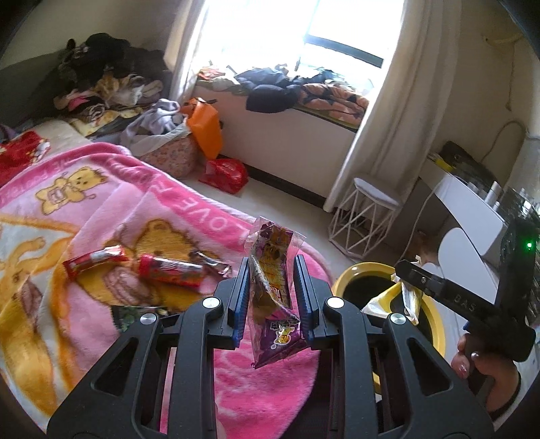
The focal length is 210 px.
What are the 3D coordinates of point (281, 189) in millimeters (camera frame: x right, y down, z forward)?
(96, -207, 1664)

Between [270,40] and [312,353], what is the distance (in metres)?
2.512

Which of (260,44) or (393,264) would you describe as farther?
(260,44)

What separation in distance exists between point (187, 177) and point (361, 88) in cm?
146.5

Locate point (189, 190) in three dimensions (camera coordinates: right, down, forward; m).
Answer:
(-0.182, -0.055, 0.449)

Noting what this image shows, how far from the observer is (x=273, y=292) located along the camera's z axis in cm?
10.6

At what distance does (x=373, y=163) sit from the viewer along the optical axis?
47.90 inches

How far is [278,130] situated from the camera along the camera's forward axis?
144.5 cm

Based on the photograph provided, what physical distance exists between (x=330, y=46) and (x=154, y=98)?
1732 mm

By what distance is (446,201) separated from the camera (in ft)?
2.329

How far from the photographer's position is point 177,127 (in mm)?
1215

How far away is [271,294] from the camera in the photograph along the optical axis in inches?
4.04

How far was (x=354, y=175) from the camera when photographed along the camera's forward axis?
47.04 inches

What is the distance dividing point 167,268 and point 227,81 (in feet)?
5.404

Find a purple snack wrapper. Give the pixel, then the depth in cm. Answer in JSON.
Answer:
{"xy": [271, 294], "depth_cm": 10.3}

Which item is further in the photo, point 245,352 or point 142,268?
point 142,268

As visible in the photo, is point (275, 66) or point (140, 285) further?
point (275, 66)

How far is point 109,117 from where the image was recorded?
41.88 inches
